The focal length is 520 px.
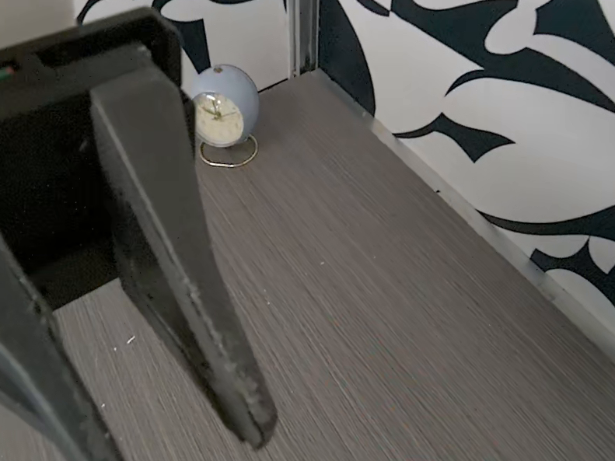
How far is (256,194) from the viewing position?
2.052ft

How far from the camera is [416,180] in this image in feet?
2.097

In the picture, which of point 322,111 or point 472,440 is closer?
point 472,440

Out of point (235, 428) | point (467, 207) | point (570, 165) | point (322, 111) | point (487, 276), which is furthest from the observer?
point (322, 111)

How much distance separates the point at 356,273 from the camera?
0.559 meters

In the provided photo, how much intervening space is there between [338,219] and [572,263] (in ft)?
0.755

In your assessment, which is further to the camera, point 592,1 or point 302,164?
point 302,164

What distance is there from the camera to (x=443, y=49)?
23.31 inches

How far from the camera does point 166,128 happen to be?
0.402 ft

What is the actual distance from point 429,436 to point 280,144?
37.3cm

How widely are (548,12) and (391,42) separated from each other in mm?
205

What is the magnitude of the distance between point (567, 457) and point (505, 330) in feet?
0.365

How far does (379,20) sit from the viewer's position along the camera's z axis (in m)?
0.659

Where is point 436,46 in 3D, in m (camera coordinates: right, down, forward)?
(0.130, -0.183, 0.599)

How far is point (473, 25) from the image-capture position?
54.8 cm

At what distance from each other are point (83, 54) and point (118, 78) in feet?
0.052

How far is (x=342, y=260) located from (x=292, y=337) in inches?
4.00

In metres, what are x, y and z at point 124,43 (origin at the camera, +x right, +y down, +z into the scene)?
(-0.051, -0.048, 0.139)

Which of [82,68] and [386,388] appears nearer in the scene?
[82,68]

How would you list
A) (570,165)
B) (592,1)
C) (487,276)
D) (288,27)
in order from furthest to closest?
(288,27), (487,276), (570,165), (592,1)

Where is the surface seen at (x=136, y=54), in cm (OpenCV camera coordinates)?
(-4.7, -4.4, 13.8)

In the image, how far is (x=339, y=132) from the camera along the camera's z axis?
2.264 ft

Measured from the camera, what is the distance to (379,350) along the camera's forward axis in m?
0.505
